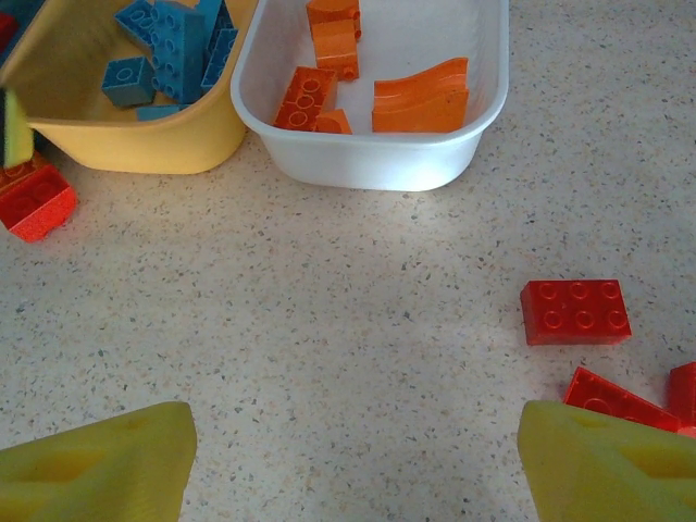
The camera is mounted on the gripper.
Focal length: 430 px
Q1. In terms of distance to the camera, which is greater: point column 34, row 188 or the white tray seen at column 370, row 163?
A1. point column 34, row 188

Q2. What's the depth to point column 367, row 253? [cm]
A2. 27.3

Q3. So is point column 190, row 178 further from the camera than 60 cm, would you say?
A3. no

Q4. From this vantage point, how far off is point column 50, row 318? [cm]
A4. 27.5

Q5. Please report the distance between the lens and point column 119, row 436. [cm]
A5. 7.3

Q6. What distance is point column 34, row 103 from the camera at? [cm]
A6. 30.0

